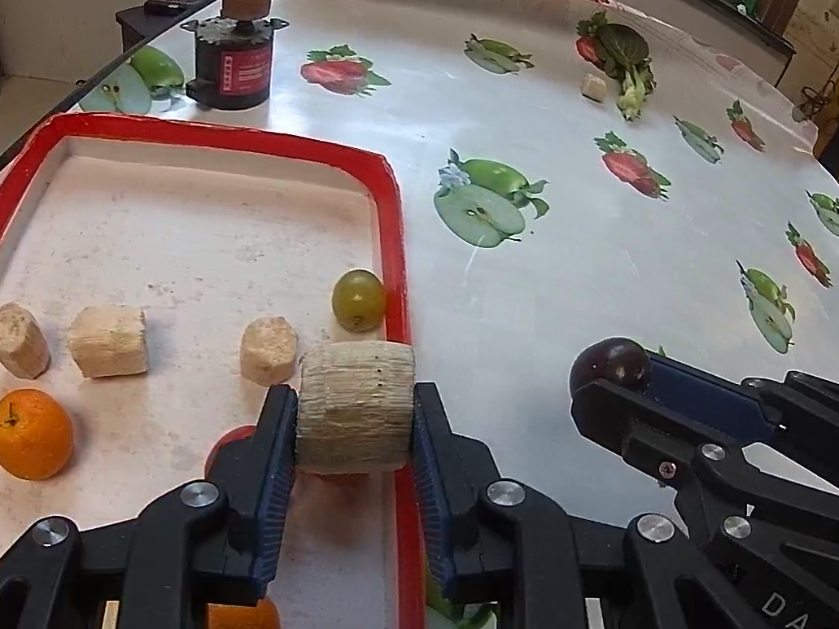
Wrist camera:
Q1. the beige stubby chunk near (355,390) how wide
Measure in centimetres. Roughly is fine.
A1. 3cm

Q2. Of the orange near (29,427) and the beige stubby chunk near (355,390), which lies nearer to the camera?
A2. The beige stubby chunk

